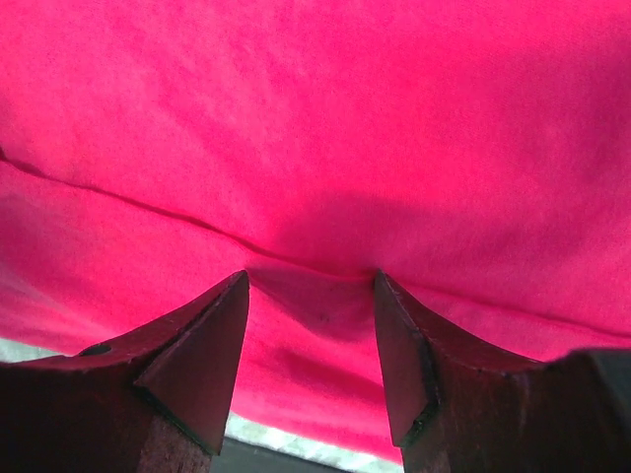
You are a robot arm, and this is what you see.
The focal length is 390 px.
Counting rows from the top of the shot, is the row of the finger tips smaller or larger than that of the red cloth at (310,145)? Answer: Larger
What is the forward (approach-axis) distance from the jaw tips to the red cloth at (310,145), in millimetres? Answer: 25
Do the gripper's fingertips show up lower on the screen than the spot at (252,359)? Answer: No
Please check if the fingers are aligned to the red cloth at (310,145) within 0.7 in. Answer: No
